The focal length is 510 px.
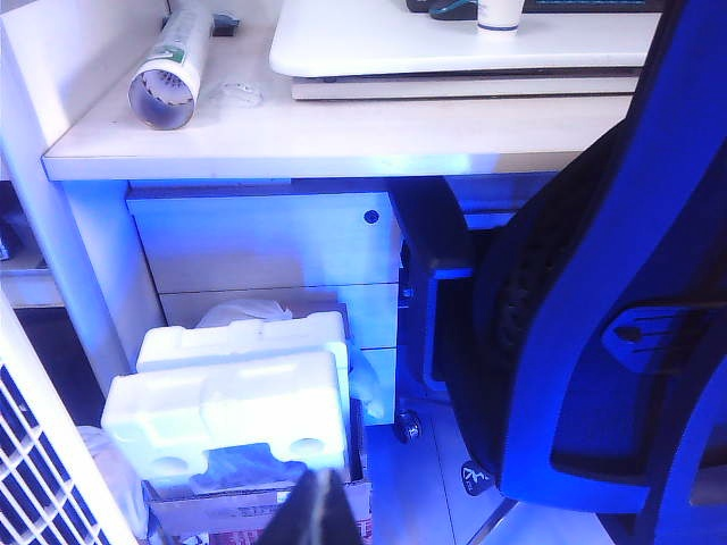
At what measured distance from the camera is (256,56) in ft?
2.860

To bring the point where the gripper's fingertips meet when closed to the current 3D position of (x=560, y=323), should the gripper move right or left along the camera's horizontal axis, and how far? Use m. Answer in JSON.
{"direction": "right", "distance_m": 0.179}

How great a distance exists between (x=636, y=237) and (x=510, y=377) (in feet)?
0.693

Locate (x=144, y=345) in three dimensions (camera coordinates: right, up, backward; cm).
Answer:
(-29.2, -9.2, -66.3)

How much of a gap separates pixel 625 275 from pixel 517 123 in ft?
1.029

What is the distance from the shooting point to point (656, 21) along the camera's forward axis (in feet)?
2.775

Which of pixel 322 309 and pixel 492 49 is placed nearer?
pixel 492 49

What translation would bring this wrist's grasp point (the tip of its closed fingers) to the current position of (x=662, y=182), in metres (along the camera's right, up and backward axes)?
(0.193, 0.096, -0.234)

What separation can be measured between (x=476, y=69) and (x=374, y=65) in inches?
5.50

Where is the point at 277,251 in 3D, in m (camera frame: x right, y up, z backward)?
(-0.157, 0.037, -0.849)

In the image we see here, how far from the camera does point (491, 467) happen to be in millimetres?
587

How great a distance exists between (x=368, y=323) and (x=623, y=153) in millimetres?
678

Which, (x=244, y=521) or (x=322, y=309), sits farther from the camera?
(x=322, y=309)

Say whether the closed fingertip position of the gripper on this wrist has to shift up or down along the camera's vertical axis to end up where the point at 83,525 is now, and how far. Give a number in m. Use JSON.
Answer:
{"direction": "down", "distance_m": 0.150}

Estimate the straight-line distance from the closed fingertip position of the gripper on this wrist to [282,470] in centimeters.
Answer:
64.6

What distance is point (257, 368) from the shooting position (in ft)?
2.036

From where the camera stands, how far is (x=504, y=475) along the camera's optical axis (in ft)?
1.862

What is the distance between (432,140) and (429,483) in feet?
2.309

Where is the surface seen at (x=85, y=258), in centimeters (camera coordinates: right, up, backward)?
(-35.8, 1.9, -64.5)

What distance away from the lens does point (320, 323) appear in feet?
2.250

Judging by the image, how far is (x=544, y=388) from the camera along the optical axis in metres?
0.516

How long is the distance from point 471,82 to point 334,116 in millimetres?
196

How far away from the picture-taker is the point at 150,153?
57.9 cm

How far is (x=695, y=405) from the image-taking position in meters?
0.478

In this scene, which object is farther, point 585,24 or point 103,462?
point 585,24
